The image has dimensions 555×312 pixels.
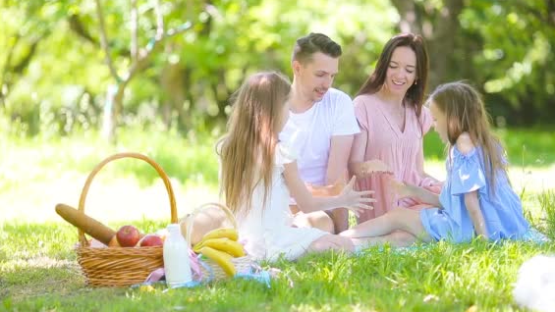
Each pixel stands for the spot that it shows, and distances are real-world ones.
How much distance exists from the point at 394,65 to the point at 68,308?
344 cm

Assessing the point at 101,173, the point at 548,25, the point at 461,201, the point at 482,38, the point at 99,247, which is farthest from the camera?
the point at 482,38

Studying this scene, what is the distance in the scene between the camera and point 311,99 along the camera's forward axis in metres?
8.68

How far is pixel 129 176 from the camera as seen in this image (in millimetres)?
13311

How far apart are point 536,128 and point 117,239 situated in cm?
2421

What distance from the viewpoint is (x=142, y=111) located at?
27.5m

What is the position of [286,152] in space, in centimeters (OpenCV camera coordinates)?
(5, -2, 749)

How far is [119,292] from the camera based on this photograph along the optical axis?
6.59 meters

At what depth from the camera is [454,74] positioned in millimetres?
29426

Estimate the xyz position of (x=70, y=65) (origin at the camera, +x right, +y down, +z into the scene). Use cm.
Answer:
(-450, -197, 3121)

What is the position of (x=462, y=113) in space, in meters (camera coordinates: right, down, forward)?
(1.03, -0.24, 8.05)

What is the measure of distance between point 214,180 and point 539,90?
17729 mm

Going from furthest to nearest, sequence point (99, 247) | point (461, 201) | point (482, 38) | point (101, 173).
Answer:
point (482, 38), point (101, 173), point (461, 201), point (99, 247)

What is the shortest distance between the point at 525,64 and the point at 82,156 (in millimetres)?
15515

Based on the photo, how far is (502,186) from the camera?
811 centimetres

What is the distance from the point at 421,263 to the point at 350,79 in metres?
24.6

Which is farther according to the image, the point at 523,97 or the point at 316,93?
the point at 523,97

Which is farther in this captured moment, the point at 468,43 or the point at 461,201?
the point at 468,43

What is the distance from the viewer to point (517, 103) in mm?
29801

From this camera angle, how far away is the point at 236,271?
6.77m

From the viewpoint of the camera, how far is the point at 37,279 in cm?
742

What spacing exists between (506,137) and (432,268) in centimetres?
1742

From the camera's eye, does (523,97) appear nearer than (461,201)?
No
